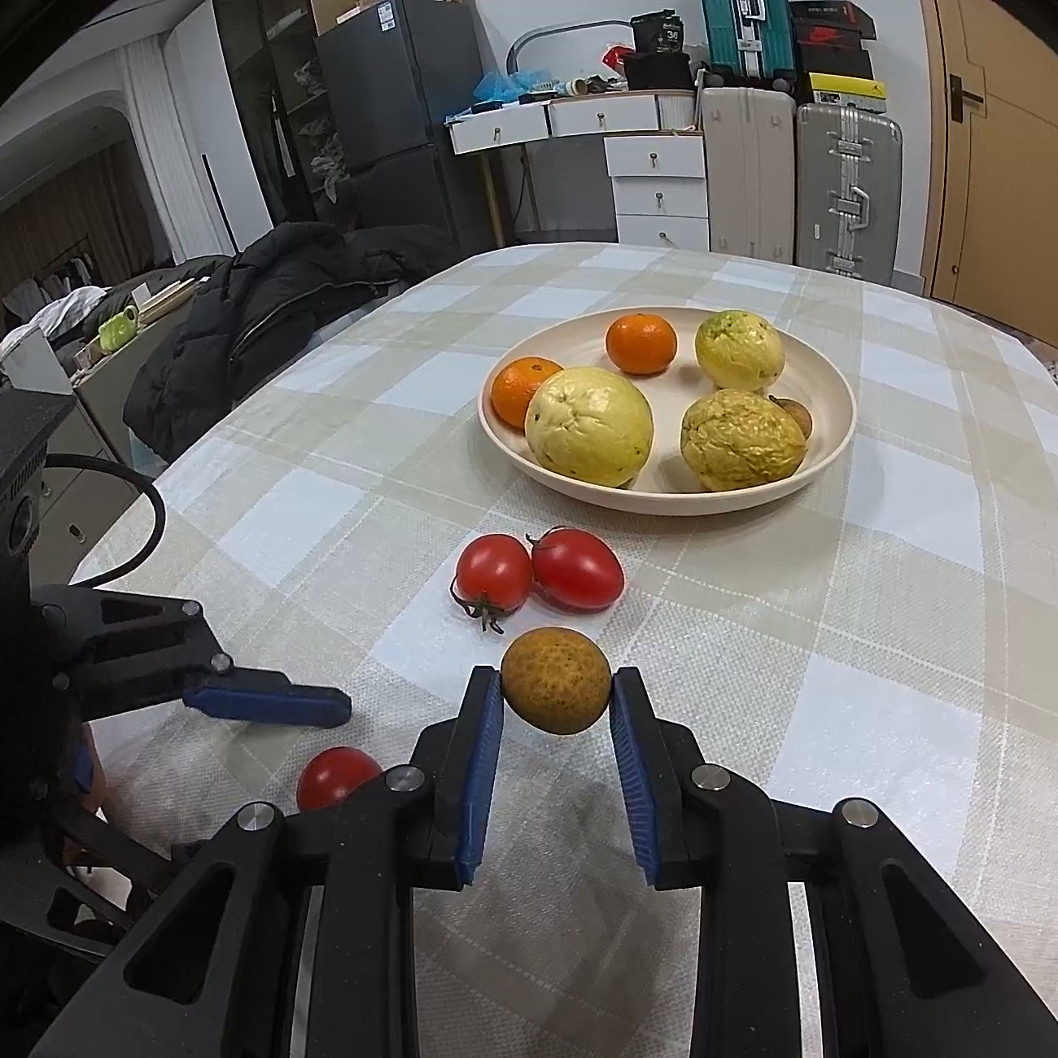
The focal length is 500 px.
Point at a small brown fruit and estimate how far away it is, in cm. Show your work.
Location: (555, 674)
Endpoints: (550, 733), (560, 628)
Size in pixels = sqrt((560 - 550)^2 + (733 - 628)^2) = 105 px
True size: about 2.6 cm
Distance = focal length * true size / size in pixels = 500 * 2.6 / 105 = 12.4 cm
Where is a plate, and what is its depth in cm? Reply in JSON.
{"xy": [663, 479], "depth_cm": 22.8}
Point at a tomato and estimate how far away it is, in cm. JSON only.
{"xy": [338, 769], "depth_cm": 12.5}
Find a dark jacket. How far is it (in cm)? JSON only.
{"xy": [261, 306], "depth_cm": 61.9}
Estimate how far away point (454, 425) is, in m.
0.284
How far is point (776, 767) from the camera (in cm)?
14.0
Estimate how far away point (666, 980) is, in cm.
10.2
